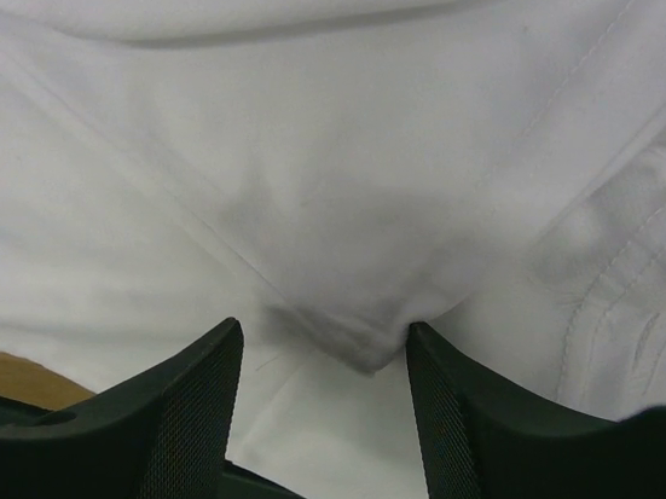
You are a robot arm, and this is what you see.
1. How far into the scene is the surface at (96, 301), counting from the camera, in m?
0.190 metres.
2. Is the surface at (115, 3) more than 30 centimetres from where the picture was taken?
Nope.
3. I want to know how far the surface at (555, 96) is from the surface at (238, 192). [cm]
9.5 centimetres.
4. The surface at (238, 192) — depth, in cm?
15.4 centimetres.
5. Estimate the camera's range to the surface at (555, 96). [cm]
11.8 centimetres.
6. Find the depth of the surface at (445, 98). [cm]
12.6 centimetres.
